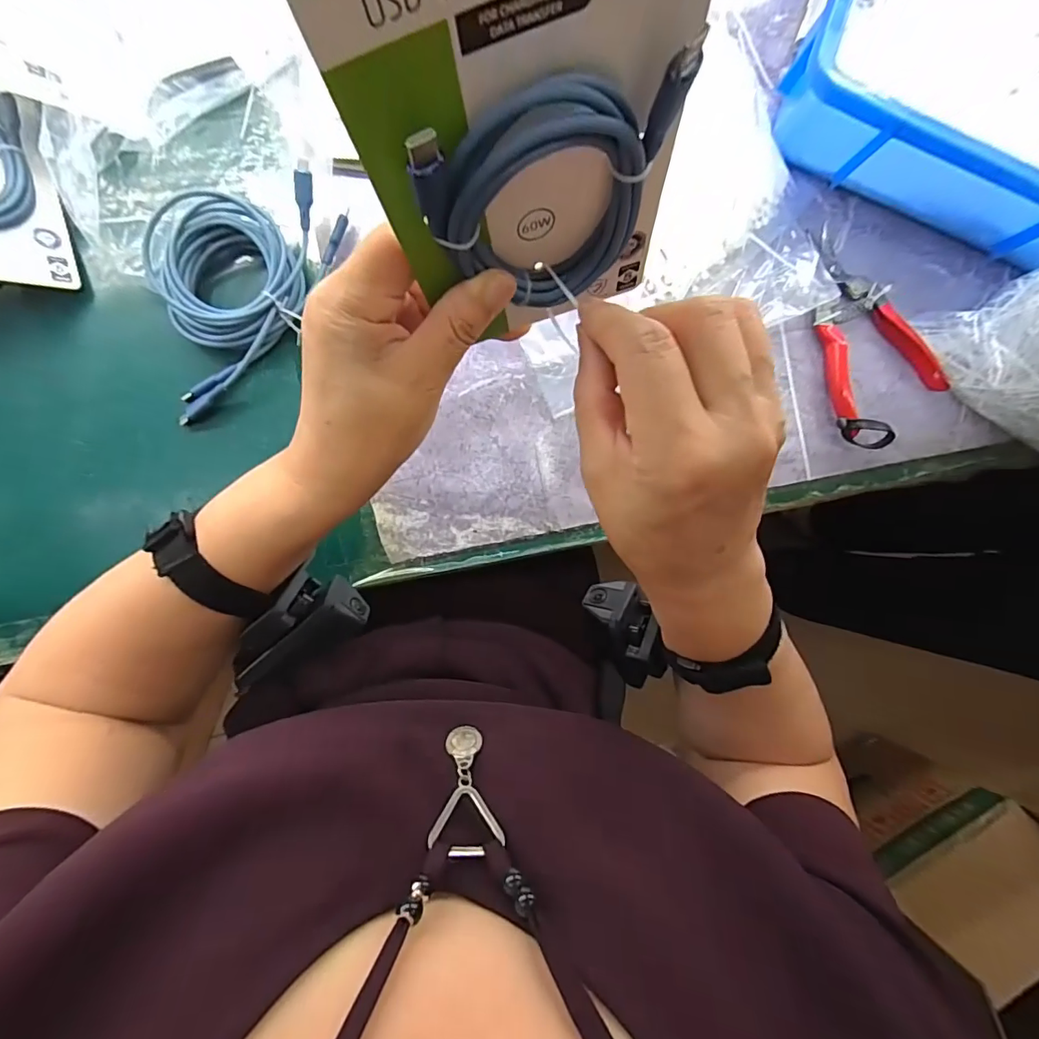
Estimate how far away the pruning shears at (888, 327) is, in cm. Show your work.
Opposite edges: (824, 231), (938, 392)
True size across the view ≈ 15.2 cm
Size in the image = √((938 - 824)² + (392 - 231)²) = 197 px
Focal length ≈ 490 px
Distance from the camera = focal length × true size / size in the image = 490 × 15.2 / 197 = 37.8 cm
